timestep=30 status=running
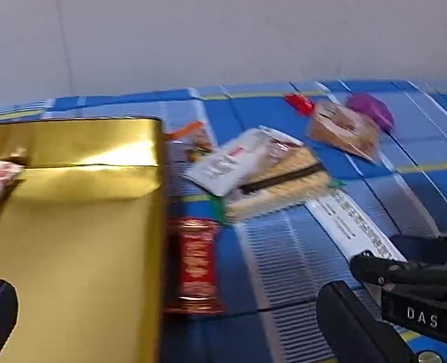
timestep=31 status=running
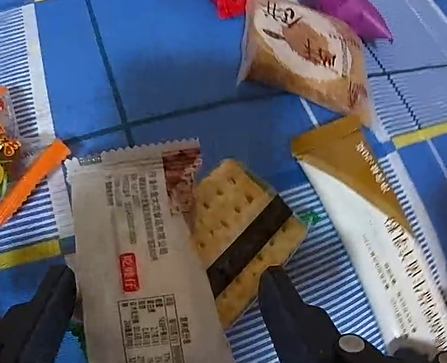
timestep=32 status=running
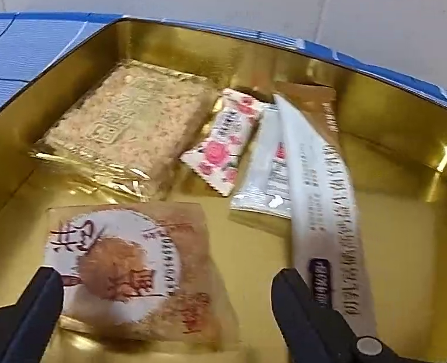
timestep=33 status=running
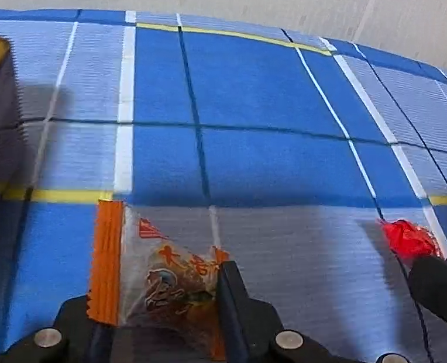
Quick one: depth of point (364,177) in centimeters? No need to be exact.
Approx. 20 cm

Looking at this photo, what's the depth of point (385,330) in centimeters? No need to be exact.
Approx. 14 cm

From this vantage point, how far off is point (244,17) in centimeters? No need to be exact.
Approx. 33 cm

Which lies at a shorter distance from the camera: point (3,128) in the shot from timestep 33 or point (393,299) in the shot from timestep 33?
Point (3,128) in the shot from timestep 33

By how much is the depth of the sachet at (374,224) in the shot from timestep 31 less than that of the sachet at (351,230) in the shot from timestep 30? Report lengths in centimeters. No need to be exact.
10 cm

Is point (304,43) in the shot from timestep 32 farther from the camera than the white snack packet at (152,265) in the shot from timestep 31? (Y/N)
Y

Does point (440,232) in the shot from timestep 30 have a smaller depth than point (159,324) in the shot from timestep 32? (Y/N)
N

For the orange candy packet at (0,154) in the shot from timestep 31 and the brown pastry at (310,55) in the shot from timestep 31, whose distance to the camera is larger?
The brown pastry

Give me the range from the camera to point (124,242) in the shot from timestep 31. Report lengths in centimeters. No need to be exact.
Approx. 11 cm

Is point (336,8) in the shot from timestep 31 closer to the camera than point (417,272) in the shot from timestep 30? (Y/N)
N

